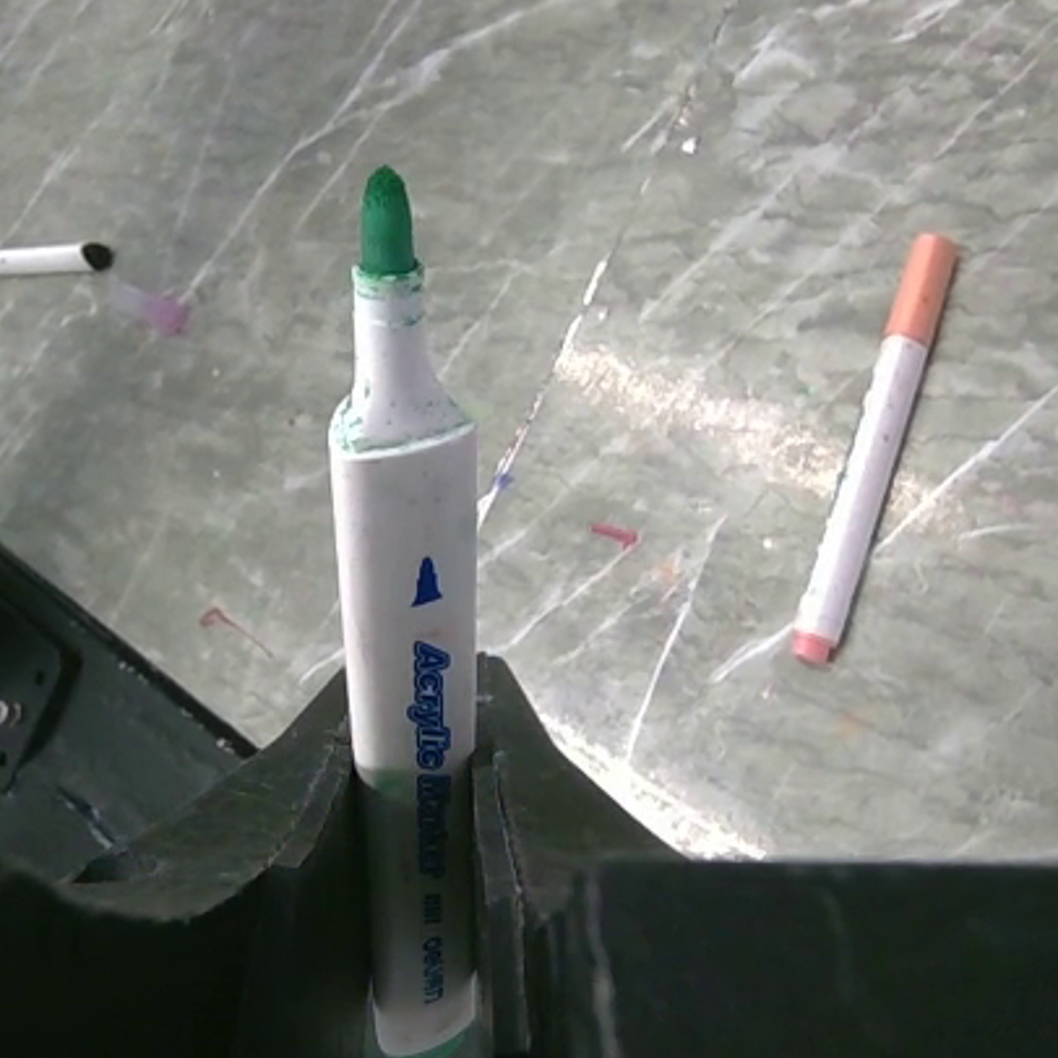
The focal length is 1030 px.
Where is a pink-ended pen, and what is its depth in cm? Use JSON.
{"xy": [869, 470], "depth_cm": 27.9}
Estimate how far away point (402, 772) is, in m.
0.10
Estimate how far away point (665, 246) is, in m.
0.33
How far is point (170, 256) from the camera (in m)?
0.46
